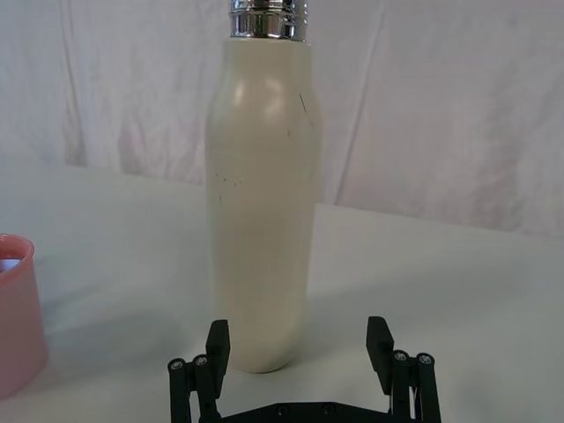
Which of the two, the spot at pixel (x=248, y=150) or the spot at pixel (x=48, y=175), is further from the camera?
spot at pixel (x=48, y=175)
What distance separates the spot at pixel (x=164, y=32) from the camera, in inches? Leave out the unit.
22.3
In terms of distance from the camera, by what margin does the spot at pixel (x=530, y=270) exceed the spot at pixel (x=278, y=24), in inches? Leave out the unit.
8.8
Is the spot at pixel (x=145, y=216) nearer to the camera than the spot at pixel (x=83, y=149), or the other way round?
spot at pixel (x=145, y=216)
I'm wondering how far the spot at pixel (x=164, y=32) is from the spot at pixel (x=248, y=150). Give it in inches. Leave out the unit.
20.5
distance from the spot at pixel (x=530, y=270) to the spot at pixel (x=145, y=216), in inches? Leave out the unit.
18.3
